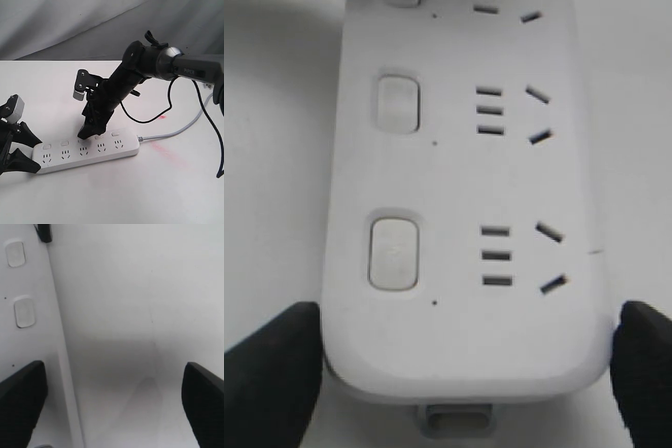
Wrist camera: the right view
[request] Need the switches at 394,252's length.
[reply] ~16 mm
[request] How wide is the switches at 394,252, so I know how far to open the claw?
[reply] ~10 mm
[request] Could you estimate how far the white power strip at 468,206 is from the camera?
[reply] ~114 mm
